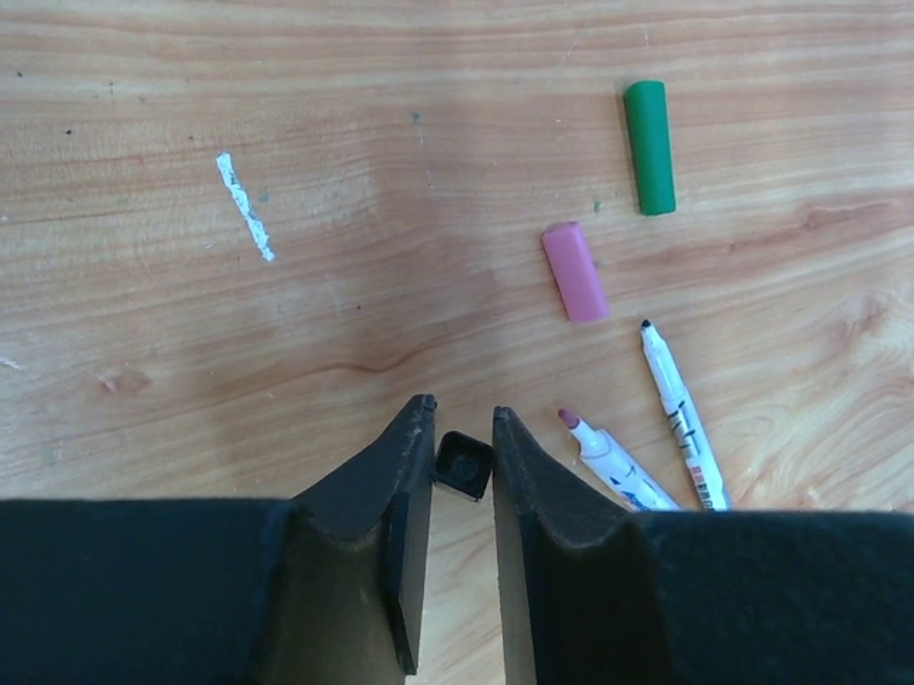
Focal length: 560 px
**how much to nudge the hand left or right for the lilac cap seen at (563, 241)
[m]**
0.029 metres right, more or less.

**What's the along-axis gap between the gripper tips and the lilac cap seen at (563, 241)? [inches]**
That'd be 2.0 inches.

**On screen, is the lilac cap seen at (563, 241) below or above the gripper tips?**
The lilac cap seen at (563, 241) appears above the gripper tips in the photo.

